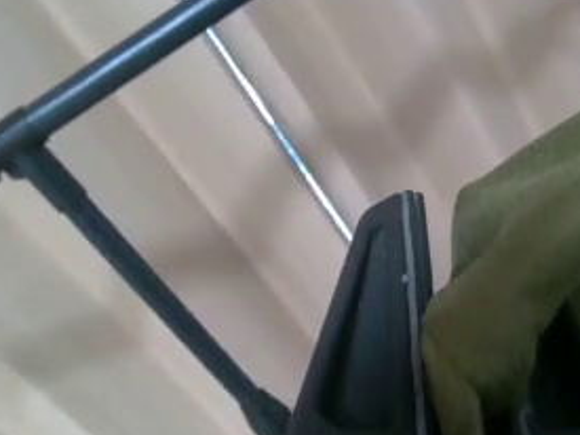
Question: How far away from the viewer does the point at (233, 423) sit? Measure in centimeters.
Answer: approx. 80.1 centimeters

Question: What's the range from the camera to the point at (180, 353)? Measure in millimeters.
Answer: approx. 751 millimeters

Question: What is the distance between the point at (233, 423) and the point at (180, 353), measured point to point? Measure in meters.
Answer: approx. 0.116 meters

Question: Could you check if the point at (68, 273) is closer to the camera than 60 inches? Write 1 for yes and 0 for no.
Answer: 1

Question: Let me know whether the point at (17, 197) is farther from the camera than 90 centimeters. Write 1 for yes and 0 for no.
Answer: 0

